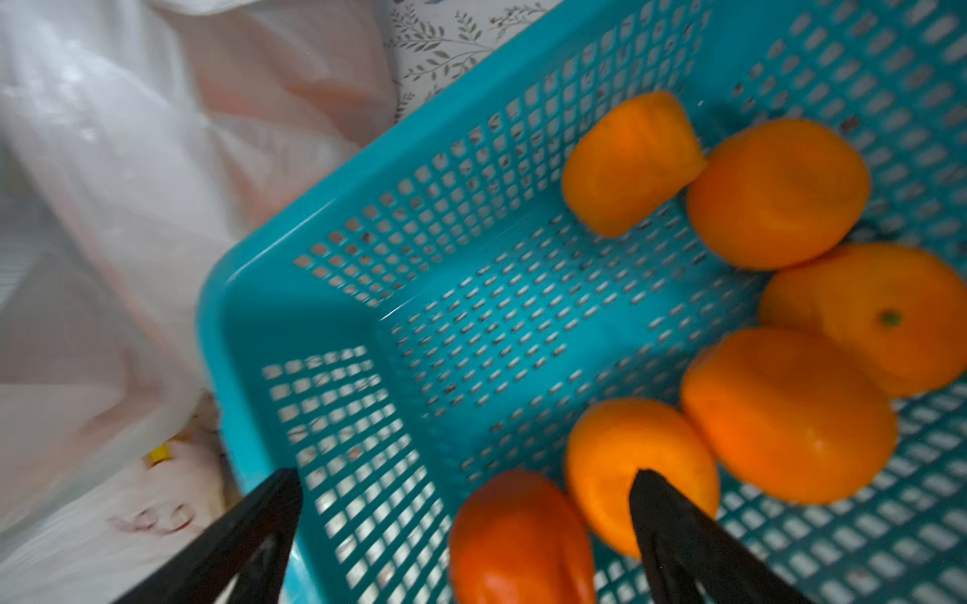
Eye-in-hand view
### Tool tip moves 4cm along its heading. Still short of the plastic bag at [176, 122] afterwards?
Yep.

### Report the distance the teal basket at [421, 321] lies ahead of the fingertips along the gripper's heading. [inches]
5.8in.

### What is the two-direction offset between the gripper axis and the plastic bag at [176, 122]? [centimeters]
Left: 10.9cm; up: 8.6cm.

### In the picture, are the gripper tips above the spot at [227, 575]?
Yep.

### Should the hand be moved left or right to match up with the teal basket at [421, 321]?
Left.

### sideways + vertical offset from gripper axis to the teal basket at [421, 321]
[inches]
Left: 1.4in; down: 1.4in.

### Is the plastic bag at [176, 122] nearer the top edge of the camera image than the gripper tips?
Yep.

